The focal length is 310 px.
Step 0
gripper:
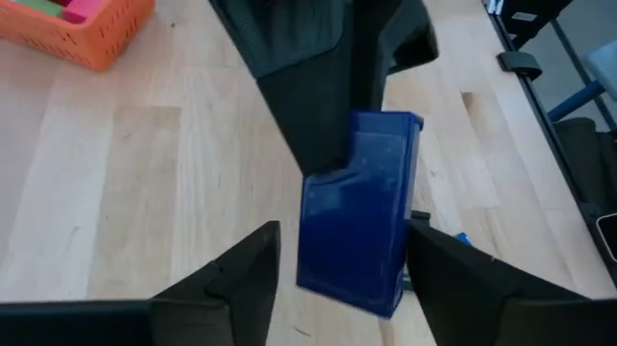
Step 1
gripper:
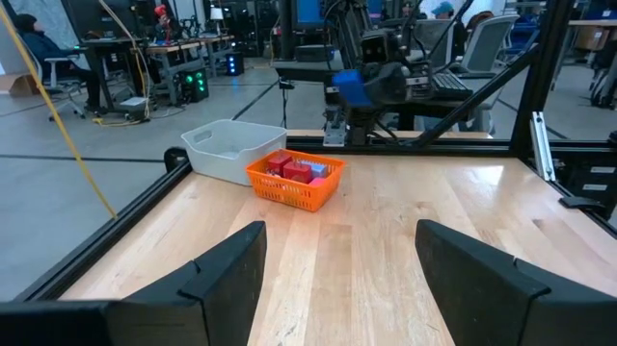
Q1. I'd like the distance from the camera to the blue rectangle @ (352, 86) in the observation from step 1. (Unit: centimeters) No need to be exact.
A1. Looks like 49cm.

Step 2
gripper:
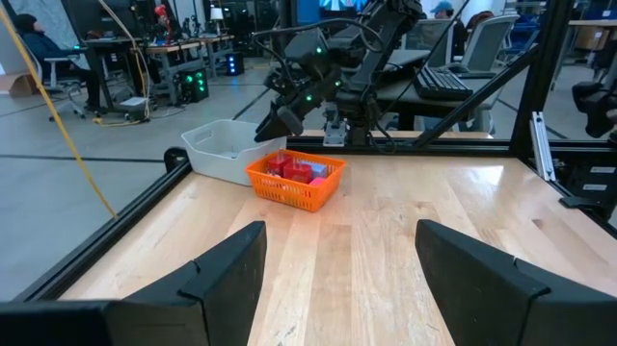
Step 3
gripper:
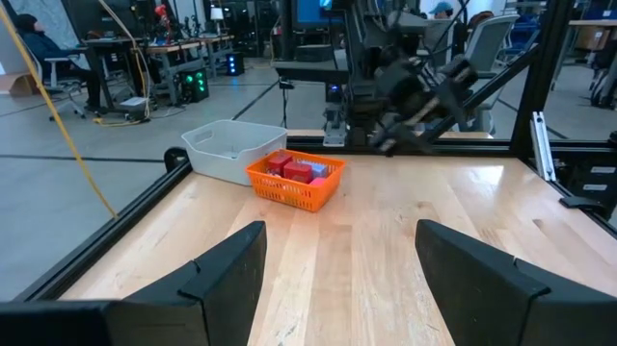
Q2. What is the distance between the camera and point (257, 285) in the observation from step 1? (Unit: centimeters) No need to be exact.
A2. Maybe 9cm.

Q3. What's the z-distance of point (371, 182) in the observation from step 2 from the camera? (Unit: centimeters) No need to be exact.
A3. Point (371, 182) in the observation from step 2 sits about 61cm away.

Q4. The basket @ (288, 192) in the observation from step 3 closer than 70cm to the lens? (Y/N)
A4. Y.

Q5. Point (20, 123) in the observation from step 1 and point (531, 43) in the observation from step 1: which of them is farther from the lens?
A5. I think point (20, 123) in the observation from step 1.

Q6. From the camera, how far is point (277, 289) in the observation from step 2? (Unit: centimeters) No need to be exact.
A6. Approximately 37cm.

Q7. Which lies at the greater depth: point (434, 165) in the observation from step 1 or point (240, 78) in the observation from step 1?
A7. Point (240, 78) in the observation from step 1 is further.

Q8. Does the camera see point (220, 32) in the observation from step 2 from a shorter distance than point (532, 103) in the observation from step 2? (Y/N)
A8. N.

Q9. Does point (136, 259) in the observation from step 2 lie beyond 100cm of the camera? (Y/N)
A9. N.

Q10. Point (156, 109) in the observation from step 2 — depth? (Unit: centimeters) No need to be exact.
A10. I'd say 450cm.

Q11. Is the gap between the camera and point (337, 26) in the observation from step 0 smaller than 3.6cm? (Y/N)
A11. N.

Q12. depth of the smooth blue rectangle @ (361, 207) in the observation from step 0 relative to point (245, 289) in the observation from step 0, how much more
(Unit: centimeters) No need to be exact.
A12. Around 2cm, I think.

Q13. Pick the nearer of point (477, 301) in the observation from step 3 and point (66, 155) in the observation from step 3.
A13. Point (477, 301) in the observation from step 3 is nearer.

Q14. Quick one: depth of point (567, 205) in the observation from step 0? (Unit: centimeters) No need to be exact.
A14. Close to 30cm.

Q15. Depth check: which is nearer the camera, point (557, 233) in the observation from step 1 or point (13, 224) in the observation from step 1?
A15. Point (557, 233) in the observation from step 1.

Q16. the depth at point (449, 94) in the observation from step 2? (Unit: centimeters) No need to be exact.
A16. Point (449, 94) in the observation from step 2 sits about 88cm away.

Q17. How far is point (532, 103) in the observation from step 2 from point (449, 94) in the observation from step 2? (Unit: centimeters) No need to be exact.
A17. Just about 26cm.

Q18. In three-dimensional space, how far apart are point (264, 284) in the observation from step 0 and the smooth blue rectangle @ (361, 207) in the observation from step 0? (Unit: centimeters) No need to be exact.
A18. Close to 3cm.

